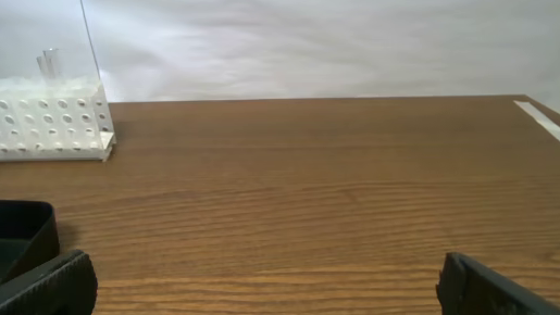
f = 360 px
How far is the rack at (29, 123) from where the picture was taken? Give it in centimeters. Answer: Approx. 41.9 centimeters.
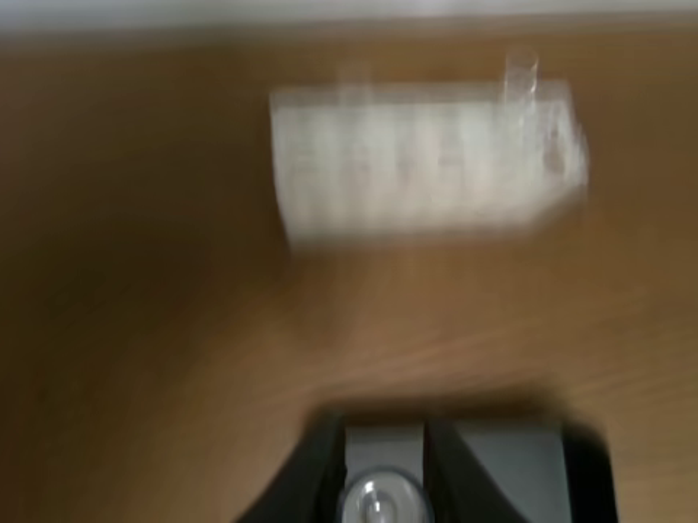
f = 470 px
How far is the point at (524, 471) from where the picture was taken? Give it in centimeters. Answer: Approx. 31.0 centimeters.
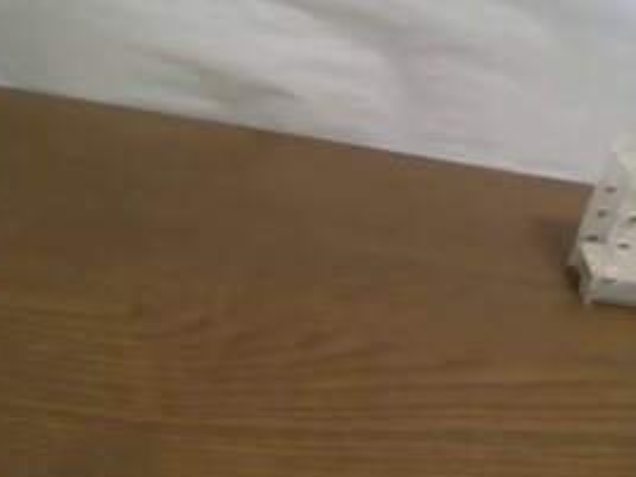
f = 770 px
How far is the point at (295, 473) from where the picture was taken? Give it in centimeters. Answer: Approx. 32.8 centimeters.
